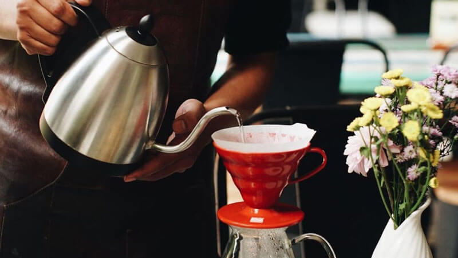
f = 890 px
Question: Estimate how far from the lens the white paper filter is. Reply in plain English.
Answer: 43in from the camera.

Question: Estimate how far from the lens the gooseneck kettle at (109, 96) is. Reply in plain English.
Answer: 43in from the camera.

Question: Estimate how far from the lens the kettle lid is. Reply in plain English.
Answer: 42in from the camera.

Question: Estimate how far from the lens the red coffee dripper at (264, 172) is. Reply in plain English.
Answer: 40in from the camera.

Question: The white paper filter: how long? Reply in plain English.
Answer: It's about 5in long.

